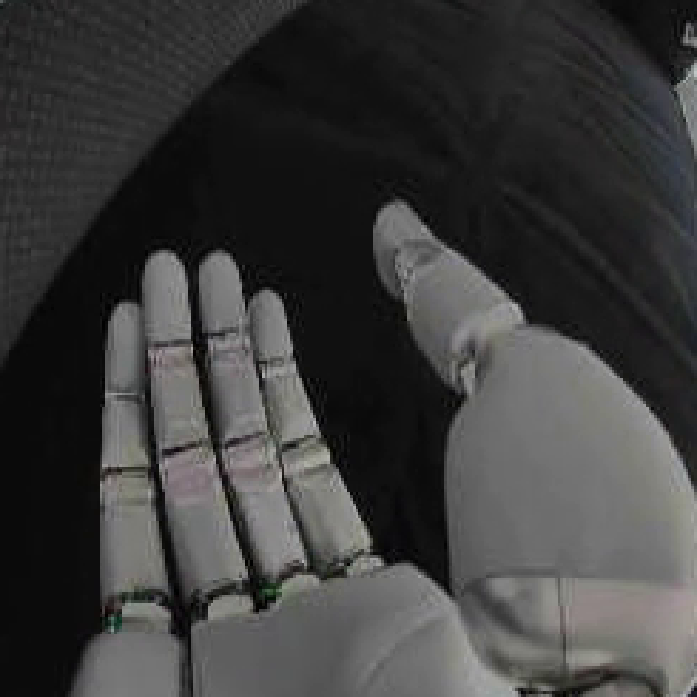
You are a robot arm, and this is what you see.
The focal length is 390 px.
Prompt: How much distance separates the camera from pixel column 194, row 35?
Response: From the viewpoint of this photo, pixel column 194, row 35 is 24.4 centimetres away.

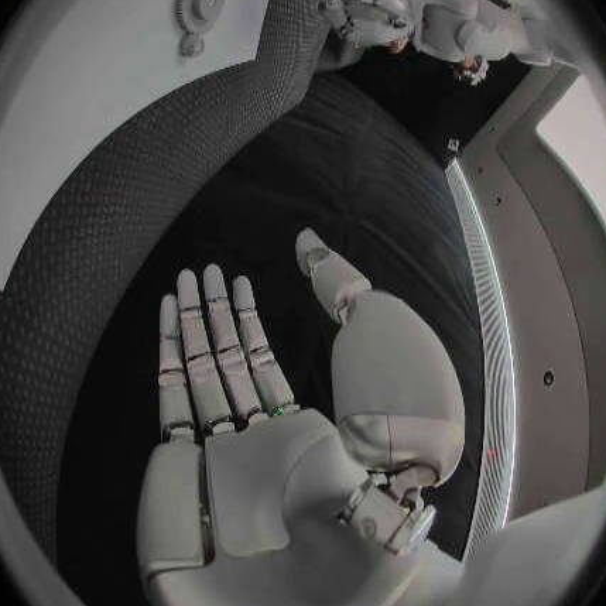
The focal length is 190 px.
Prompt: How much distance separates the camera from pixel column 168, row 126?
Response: From the viewpoint of this photo, pixel column 168, row 126 is 14.0 centimetres away.

